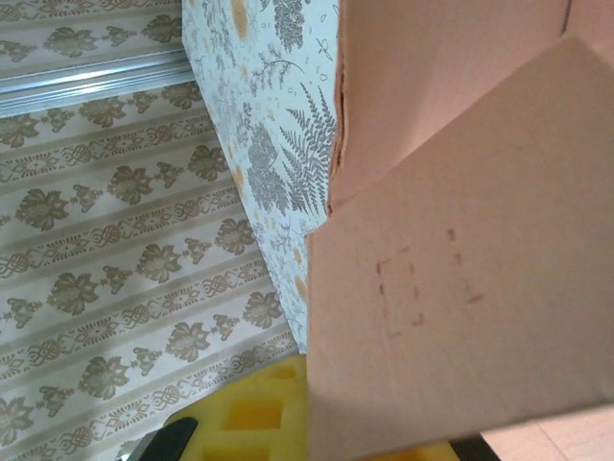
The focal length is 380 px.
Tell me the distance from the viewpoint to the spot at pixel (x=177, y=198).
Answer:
approx. 25.8 inches
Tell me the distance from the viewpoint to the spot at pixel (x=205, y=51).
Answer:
approx. 19.6 inches
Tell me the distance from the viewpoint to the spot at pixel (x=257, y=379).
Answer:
approx. 3.0 inches
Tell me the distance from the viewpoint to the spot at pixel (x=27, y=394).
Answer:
approx. 21.7 inches
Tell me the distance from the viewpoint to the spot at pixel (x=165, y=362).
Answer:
approx. 24.2 inches
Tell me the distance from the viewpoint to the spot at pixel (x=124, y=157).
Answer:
approx. 25.0 inches
